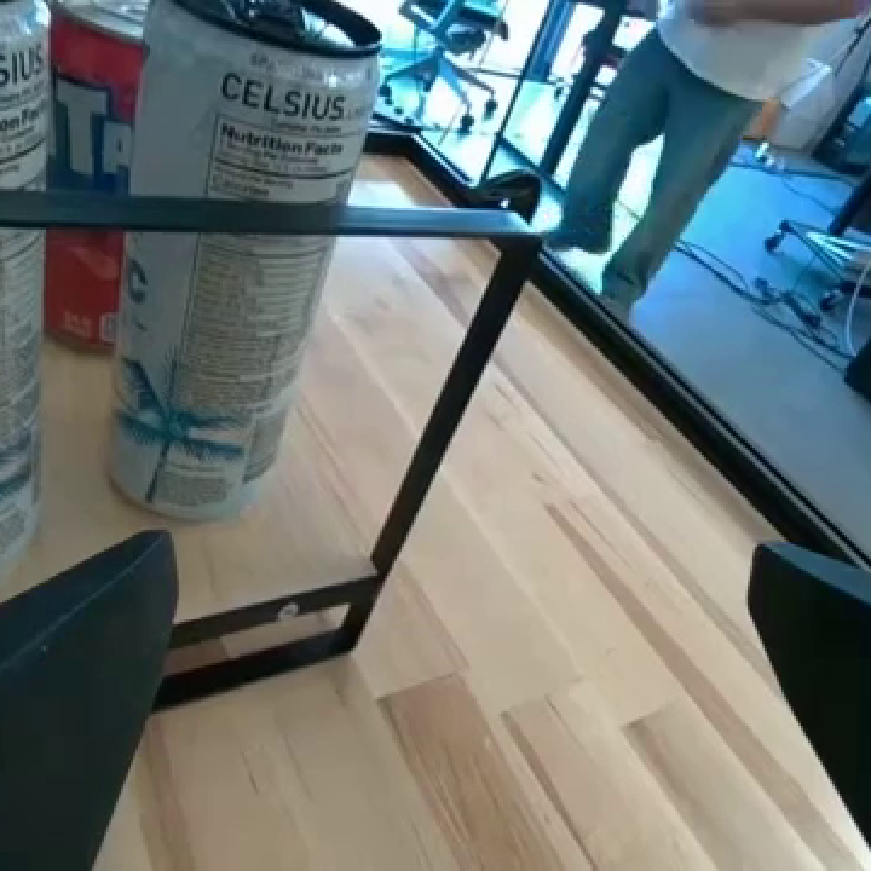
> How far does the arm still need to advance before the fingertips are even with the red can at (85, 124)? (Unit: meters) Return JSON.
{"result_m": 0.183}
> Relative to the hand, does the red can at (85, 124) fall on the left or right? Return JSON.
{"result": "left"}
